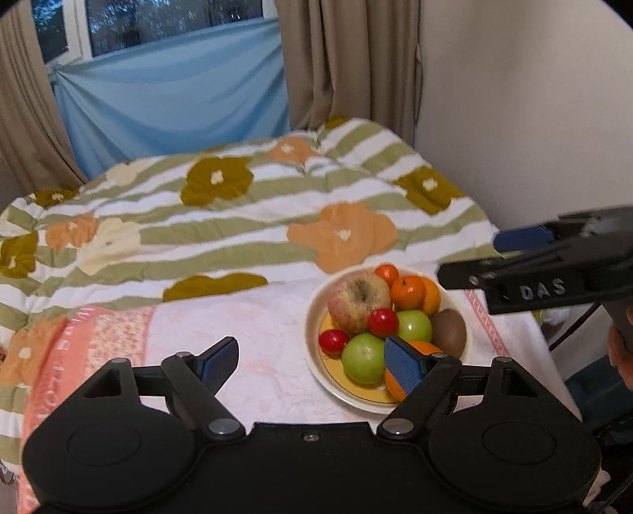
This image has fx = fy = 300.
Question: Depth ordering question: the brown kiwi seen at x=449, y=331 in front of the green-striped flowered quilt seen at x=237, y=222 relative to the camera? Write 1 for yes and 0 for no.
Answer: 1

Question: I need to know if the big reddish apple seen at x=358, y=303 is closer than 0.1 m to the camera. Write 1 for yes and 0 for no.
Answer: 0

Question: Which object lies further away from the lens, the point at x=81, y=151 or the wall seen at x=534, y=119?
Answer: the point at x=81, y=151

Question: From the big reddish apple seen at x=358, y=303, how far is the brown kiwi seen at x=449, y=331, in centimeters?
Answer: 10.9 cm

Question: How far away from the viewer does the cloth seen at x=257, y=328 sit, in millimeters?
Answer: 360 mm

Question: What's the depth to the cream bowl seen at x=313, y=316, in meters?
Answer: 0.344 m

